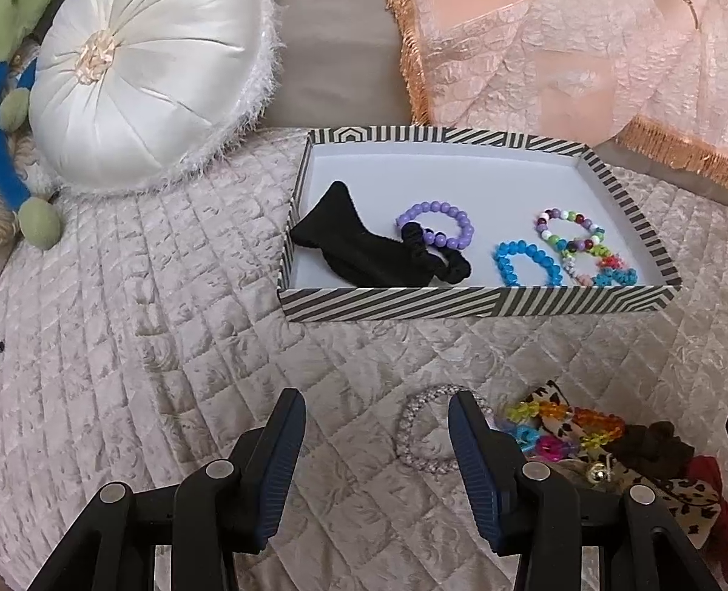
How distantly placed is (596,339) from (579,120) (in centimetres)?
29.7

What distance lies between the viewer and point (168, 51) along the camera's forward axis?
0.968ft

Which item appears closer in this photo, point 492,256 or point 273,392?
point 273,392

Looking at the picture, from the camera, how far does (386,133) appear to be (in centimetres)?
37.6

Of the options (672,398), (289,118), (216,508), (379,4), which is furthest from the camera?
(289,118)

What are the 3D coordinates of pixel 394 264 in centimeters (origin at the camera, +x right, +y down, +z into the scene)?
(2.1, -2.1, 25.5)

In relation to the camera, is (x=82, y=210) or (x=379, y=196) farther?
(x=82, y=210)

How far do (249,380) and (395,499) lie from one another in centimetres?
11.9

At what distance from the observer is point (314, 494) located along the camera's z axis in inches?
7.19

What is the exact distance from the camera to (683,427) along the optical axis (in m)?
0.189

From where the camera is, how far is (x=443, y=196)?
1.131ft

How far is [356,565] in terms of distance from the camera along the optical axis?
0.155m

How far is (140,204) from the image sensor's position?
1.214ft

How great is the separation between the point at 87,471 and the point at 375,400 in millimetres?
209

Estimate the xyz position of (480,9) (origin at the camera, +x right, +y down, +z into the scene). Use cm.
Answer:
(12.8, -32.8, 31.8)

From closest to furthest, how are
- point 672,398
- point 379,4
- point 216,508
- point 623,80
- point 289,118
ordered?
point 216,508
point 672,398
point 623,80
point 379,4
point 289,118

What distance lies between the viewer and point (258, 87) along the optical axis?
1.158ft

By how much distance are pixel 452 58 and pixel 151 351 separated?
1.424 ft

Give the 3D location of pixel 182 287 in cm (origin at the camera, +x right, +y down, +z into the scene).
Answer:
(-15.1, -0.8, 28.6)

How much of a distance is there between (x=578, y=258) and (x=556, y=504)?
287 millimetres

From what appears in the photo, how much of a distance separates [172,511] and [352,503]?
135 mm

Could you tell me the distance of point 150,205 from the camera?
1.200 feet

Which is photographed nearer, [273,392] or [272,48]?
[273,392]
